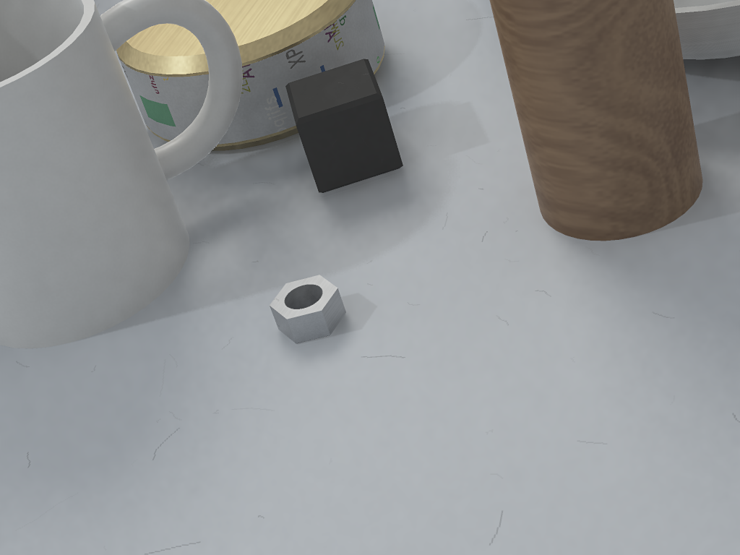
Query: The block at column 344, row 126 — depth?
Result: 43.7 cm.
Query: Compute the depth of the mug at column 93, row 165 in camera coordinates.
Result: 40.0 cm.
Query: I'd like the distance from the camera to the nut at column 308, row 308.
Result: 38.9 cm.
